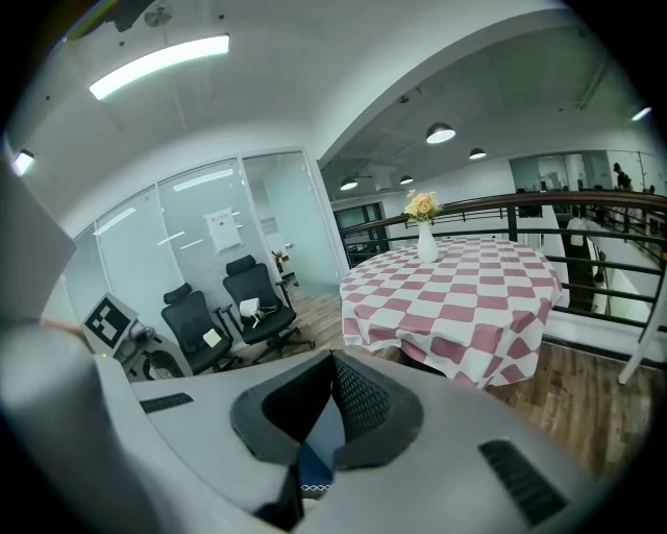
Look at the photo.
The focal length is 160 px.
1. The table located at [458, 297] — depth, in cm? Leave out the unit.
39.0
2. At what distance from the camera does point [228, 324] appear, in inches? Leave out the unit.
64.5
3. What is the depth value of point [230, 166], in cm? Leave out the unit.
156.8
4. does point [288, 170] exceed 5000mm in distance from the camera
no
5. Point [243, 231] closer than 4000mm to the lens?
yes
